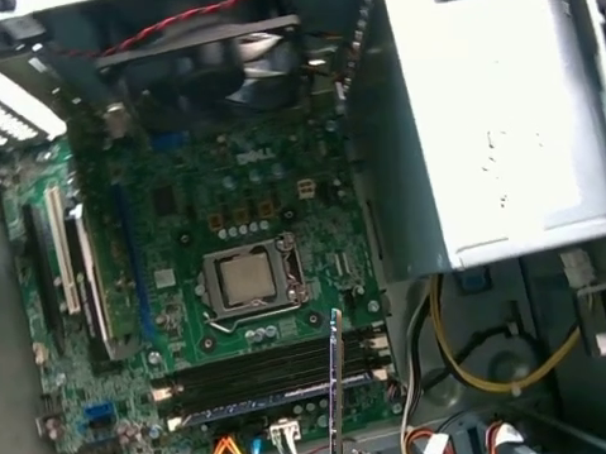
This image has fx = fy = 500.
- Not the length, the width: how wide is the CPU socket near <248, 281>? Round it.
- 7 centimetres
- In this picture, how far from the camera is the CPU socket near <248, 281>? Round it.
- 35 centimetres
